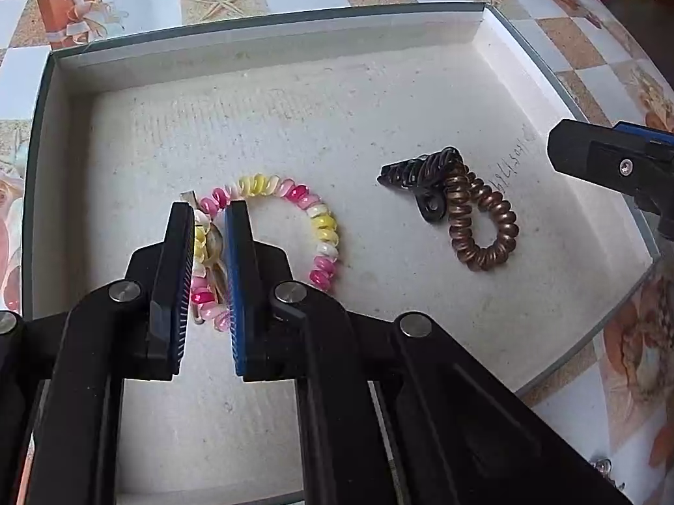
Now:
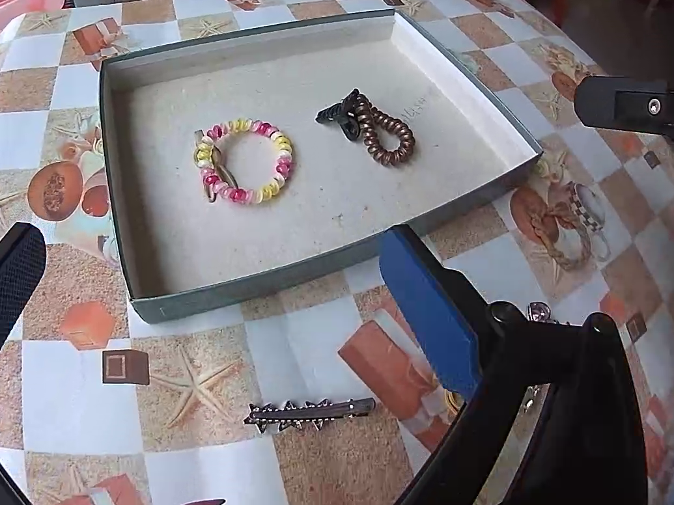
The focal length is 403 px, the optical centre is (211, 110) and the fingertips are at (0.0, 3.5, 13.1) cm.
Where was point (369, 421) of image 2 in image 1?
out of view
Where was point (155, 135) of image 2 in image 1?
[127, 175]
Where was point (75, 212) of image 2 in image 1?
out of view
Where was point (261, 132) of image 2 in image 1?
[292, 200]
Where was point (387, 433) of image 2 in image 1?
out of view
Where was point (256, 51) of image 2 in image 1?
[287, 47]
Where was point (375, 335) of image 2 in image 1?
out of view
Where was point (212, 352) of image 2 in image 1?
out of view
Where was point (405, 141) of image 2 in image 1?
[505, 233]
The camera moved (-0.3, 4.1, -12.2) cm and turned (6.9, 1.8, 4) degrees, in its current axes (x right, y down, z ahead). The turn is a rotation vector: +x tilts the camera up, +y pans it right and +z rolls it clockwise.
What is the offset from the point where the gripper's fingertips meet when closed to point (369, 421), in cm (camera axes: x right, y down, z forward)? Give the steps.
In image 1: out of view, so can't triangulate
Depth ~ 14.5 cm
Right of the camera ~ 7.9 cm
Down from the camera ~ 15.5 cm
Offset = (right, down, depth) - fingertips = (7.9, 15.5, 14.5) - (0.0, 3.5, 13.1) = (7.9, 12.0, 1.4) cm
Would the fingertips close on that exact spot? no
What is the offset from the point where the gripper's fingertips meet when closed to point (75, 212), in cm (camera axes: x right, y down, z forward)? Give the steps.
In image 1: out of view, so can't triangulate
Depth ~ 25.1 cm
Right of the camera ~ -9.0 cm
Down from the camera ~ 6.8 cm
Offset = (right, down, depth) - fingertips = (-9.0, 6.8, 25.1) - (0.0, 3.5, 13.1) = (-9.0, 3.3, 12.0) cm
Would the fingertips close on that exact spot? no
